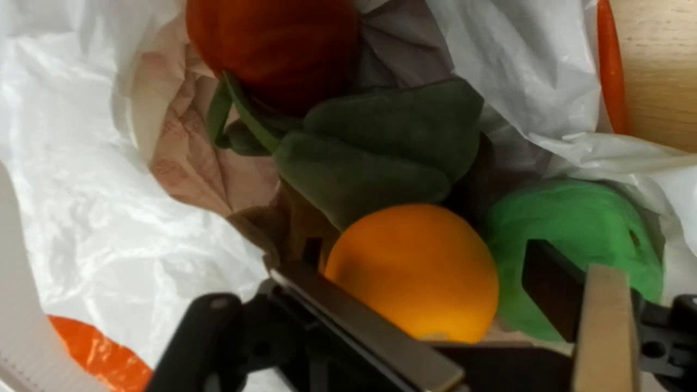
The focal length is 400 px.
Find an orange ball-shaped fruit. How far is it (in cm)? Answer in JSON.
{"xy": [414, 271], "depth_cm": 13.6}
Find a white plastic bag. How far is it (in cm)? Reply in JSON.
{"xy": [136, 240], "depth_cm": 14.8}
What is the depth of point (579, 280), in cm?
12.7
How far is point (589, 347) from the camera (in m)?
0.085
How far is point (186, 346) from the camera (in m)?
0.089
